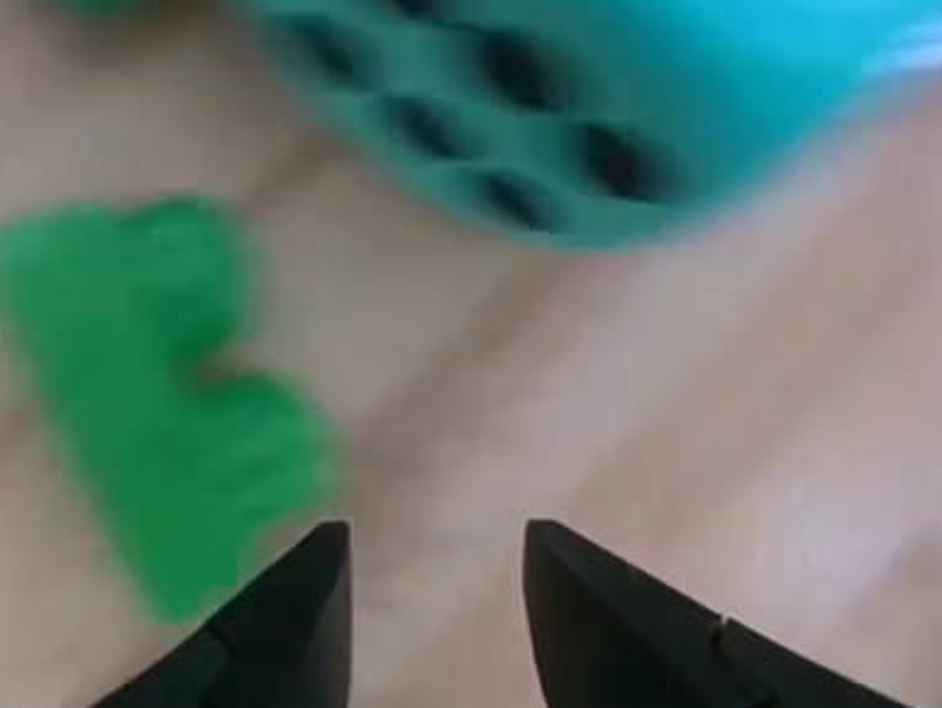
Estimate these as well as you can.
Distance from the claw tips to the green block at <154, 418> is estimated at 5 centimetres.
